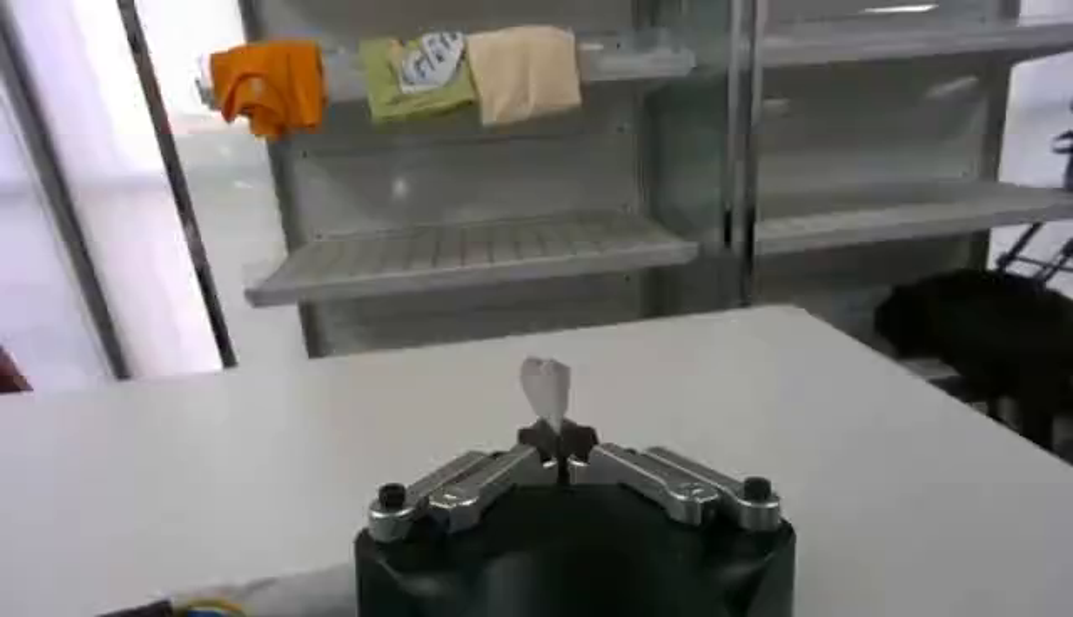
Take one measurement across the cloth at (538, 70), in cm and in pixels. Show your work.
Actual size: about 18.9 cm
Endpoints: (474, 81), (577, 65)
Apparent size = sqrt((577 - 474)^2 + (81 - 65)^2) = 104 px
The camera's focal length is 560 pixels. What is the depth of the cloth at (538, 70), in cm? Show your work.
Distance = focal length * actual size / apparent size = 560 * 18.9 / 104 = 101.8 cm
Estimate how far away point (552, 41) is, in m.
0.994
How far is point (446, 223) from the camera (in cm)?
145.2
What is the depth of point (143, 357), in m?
1.731
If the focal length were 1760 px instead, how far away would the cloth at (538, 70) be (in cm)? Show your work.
Distance = focal length * actual size / apparent size = 1760 * 18.9 / 104 = 319.8 cm
